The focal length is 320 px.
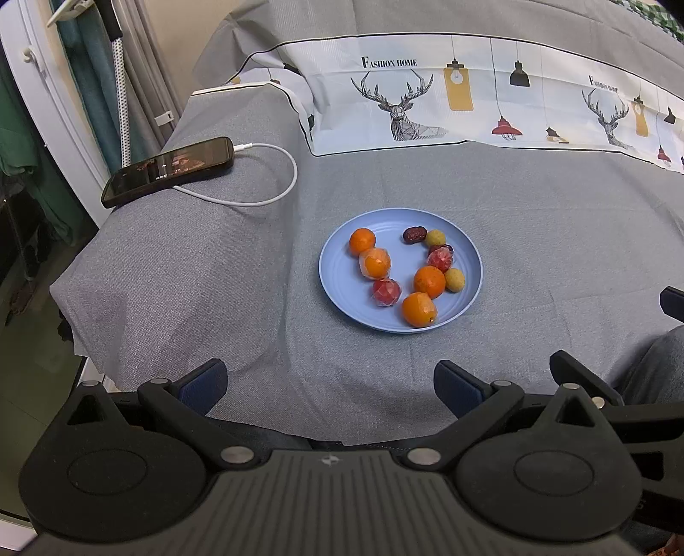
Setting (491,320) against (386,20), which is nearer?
(491,320)

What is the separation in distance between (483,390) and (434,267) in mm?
268

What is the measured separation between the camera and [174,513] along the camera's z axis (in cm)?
3.9

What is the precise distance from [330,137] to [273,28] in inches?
11.95

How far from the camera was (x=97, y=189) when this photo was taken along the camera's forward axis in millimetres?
795

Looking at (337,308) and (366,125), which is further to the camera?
(366,125)

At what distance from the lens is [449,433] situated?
6.7 centimetres

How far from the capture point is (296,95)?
0.55m

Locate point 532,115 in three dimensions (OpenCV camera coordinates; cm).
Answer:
(48.3, -40.9, 57.7)

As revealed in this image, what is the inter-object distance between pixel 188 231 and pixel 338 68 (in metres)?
0.55

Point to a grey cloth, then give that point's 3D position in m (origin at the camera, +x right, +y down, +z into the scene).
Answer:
(214, 278), at (-0.102, -0.005, 0.260)

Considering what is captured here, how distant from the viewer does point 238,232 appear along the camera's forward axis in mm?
301

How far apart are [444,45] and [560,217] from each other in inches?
18.30

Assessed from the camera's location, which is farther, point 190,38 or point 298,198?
point 190,38

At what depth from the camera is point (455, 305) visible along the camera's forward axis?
0.34 metres

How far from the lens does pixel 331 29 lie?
536mm

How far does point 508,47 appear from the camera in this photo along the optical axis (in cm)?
50.3

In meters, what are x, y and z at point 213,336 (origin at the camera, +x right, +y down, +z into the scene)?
(-0.100, 0.043, 0.250)
